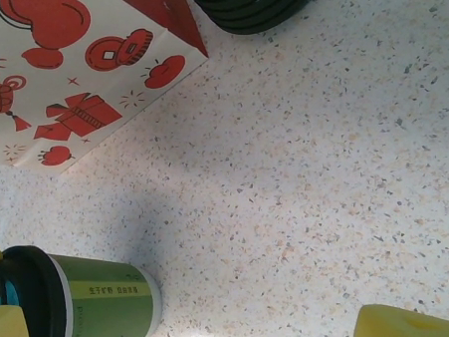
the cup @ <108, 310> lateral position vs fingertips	51 mm left
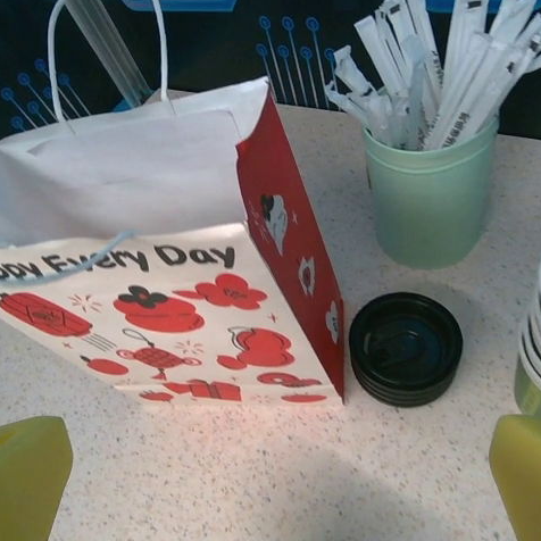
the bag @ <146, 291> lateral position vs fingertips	77 mm left
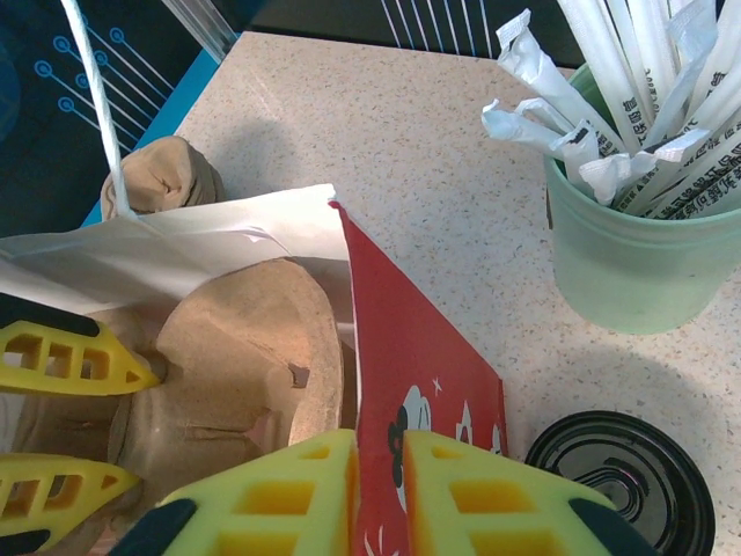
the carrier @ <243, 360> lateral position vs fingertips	52 mm left
